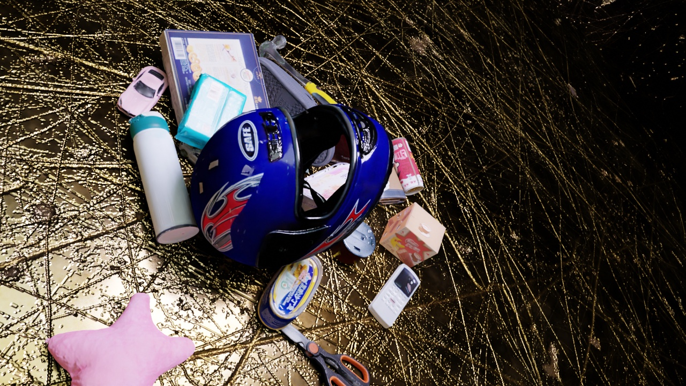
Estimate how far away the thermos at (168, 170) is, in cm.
81.5
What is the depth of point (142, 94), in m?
0.869
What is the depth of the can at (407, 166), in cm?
118.6
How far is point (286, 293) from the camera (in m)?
0.830
